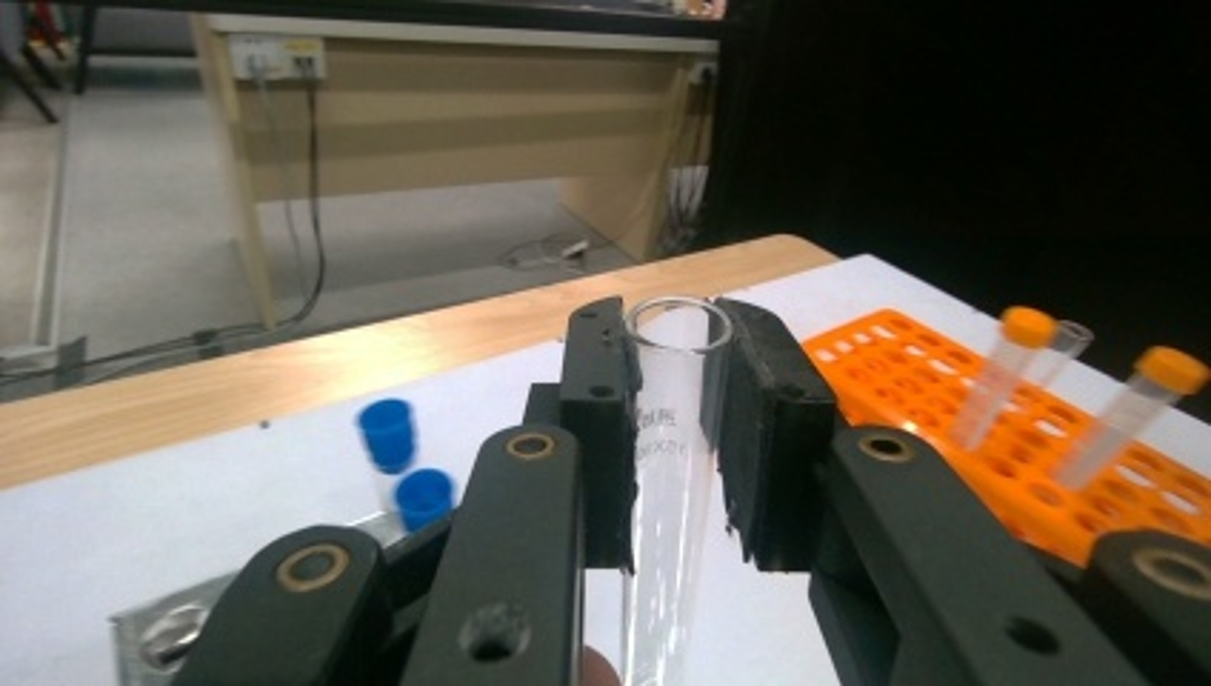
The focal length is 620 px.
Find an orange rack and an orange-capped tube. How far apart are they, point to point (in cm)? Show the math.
Orange rack: pixel (898, 370), depth ≈ 39.4 cm
Orange-capped tube: pixel (1026, 324), depth ≈ 29.1 cm
Gap across the image ≈ 2.9 cm
Depth gap = 39.4 − 29.1 = 10.3 cm
Straight-line distance = √(gap across the image² + depth gap²) = √(2.9² + 10.3²) = 10.7 cm
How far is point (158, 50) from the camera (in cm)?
321.4
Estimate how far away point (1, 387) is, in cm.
127.2
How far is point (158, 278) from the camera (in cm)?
168.8
